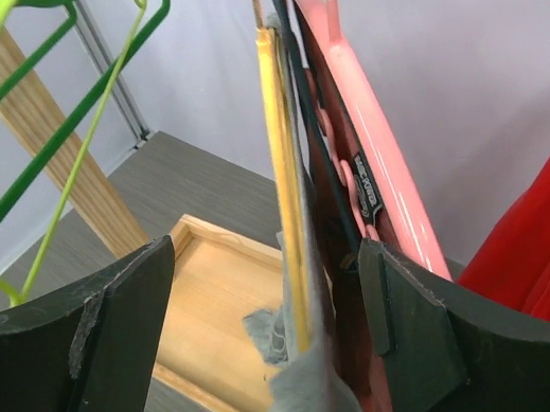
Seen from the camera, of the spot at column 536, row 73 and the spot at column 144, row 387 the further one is the spot at column 536, row 73.
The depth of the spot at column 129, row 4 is 0.654 m.
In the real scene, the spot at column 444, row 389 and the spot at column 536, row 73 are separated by 0.391 m, point to point.
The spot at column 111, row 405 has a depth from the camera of 0.096 m.
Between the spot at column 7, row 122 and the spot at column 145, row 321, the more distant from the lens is the spot at column 7, row 122.
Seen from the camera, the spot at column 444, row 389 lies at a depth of 0.080 m.
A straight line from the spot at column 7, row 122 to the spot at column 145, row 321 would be 0.335 m long.
